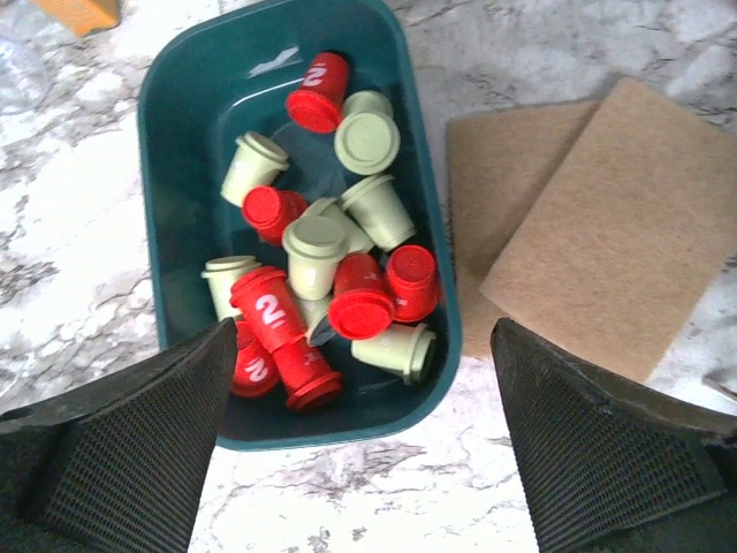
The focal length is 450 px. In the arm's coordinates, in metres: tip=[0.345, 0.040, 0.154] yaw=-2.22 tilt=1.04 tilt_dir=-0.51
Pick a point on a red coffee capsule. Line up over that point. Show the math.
Red coffee capsule: pixel (362, 305)
Where the gripper would land: (406, 338)
Error right in the picture ~ -0.019 m
Error up in the picture ~ 0.017 m
Picture right, in the arm's axes = (cos(yaw), sin(yaw)) = (cos(-2.22), sin(-2.22)) = (-0.605, -0.797)
Picture up, in the arm's axes = (-sin(yaw), cos(yaw)) = (0.797, -0.605)
Move = error right * picture right + error up * picture up = -0.019 * (-0.605, -0.797) + 0.017 * (0.797, -0.605) = (0.025, 0.005) m
Target = tip + move = (0.345, 0.040) + (0.025, 0.005) = (0.370, 0.045) m
Length of the move = sqrt(0.025**2 + 0.005**2) = 0.025 m
Lined up already (within 0.02 m)? 0.025 >= 0.02, so no
